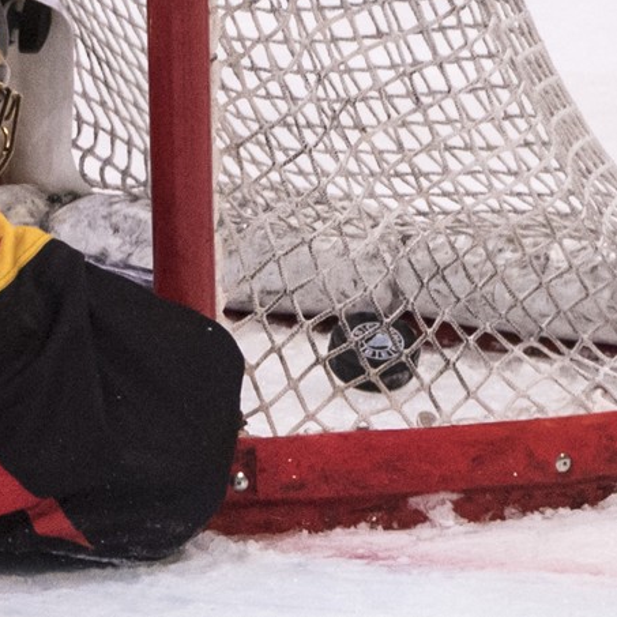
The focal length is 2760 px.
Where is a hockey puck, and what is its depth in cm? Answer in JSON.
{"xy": [372, 352], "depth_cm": 248.0}
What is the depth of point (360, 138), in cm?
243.9
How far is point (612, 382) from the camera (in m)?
2.451
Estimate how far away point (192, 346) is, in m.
2.164
